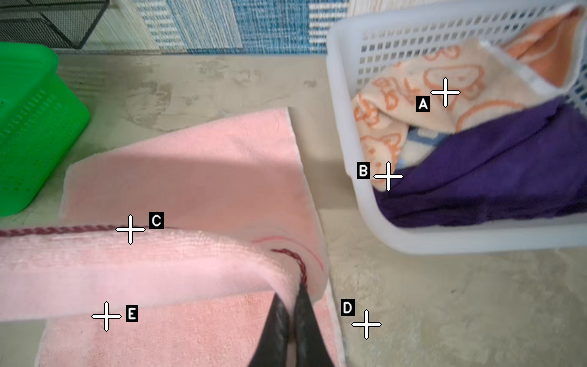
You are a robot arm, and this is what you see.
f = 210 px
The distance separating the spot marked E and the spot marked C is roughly 9.7 inches.
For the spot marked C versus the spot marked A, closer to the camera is the spot marked C.
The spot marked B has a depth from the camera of 8.4 inches.
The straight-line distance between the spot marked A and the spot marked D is 9.0 inches.
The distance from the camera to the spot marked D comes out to 8.4 inches.
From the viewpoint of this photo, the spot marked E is 9.4 inches away.
